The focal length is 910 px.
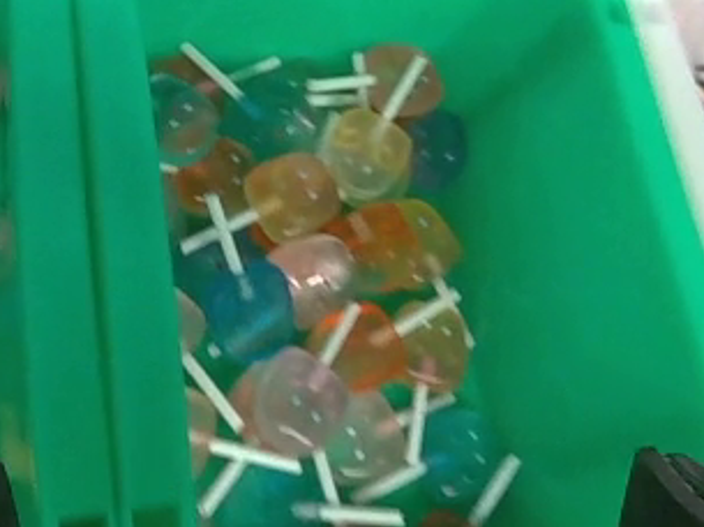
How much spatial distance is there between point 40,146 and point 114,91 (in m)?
0.015

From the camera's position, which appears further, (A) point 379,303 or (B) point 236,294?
(A) point 379,303

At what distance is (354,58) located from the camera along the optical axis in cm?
24.0

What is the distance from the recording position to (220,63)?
8.99 inches

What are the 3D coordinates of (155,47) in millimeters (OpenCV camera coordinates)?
(-48, -53, 217)

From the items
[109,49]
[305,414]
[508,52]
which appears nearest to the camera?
[109,49]

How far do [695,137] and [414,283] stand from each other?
7.8cm

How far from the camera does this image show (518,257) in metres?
0.226

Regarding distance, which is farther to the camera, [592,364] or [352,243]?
[352,243]

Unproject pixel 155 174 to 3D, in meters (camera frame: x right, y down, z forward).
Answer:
(-0.031, -0.014, 0.141)

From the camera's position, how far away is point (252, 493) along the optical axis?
202 mm

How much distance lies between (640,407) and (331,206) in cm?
8.4

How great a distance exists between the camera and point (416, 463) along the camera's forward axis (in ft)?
0.729

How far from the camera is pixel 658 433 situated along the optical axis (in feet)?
0.617

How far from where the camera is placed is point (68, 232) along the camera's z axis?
0.438 ft

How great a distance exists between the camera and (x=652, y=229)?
186 millimetres

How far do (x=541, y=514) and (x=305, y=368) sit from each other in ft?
0.221

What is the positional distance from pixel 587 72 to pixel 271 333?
92 mm

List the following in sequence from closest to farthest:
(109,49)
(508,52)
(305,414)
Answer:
(109,49)
(305,414)
(508,52)

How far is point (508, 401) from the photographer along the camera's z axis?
0.756 ft

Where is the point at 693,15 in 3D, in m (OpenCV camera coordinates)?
(0.099, -0.072, 0.261)

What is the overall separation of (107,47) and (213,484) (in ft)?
0.326
